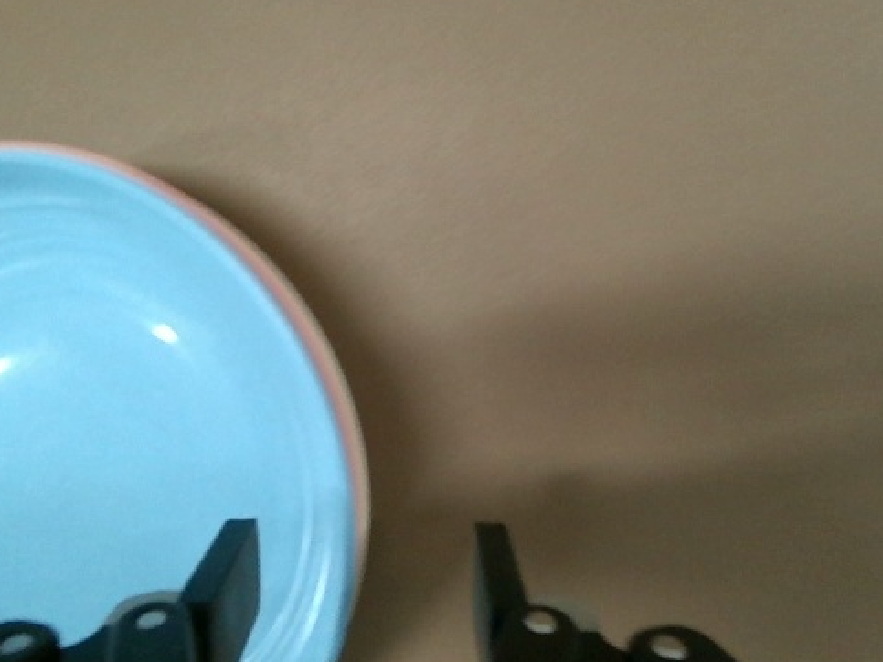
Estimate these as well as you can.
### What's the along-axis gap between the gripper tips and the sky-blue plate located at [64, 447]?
roughly 2.9 inches

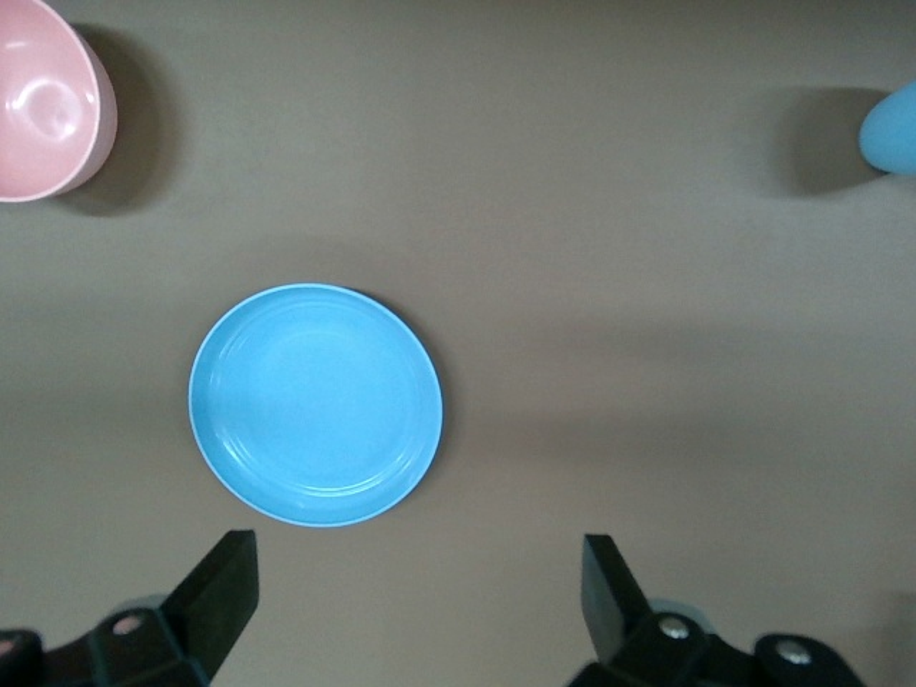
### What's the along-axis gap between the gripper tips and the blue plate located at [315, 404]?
roughly 11.2 inches

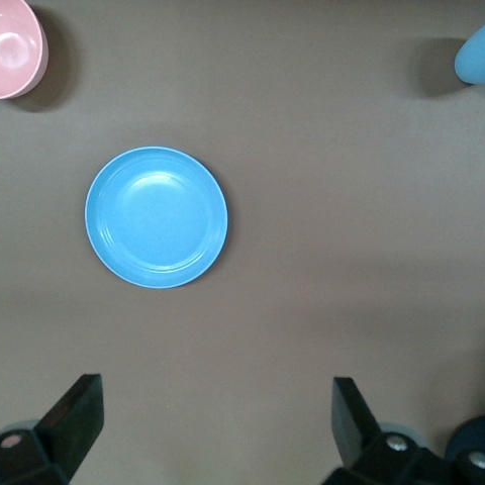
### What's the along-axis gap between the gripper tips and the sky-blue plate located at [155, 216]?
roughly 16.0 inches

